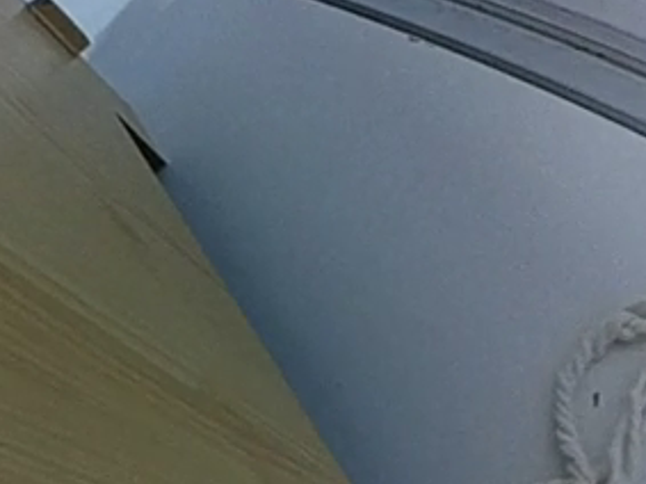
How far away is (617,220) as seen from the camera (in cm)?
28.2

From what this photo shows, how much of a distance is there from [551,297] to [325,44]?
0.176m

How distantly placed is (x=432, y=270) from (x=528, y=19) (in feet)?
0.441

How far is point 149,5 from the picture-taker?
458 mm

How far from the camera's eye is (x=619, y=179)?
0.289 metres

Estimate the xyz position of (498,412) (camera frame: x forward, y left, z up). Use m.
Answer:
(0.265, -0.062, -0.058)

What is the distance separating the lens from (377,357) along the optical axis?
293mm

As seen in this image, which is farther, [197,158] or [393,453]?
[197,158]

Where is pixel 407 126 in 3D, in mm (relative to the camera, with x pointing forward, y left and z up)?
(339, -37, 50)

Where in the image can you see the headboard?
[19,430]

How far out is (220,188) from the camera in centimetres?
36.3

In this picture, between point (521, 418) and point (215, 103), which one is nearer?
point (521, 418)

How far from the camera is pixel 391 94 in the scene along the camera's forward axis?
0.350 metres

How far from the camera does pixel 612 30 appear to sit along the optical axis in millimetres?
329

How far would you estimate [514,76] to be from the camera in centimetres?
33.7

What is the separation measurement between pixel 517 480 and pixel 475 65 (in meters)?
0.182

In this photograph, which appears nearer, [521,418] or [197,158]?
[521,418]

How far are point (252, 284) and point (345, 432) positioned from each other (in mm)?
81
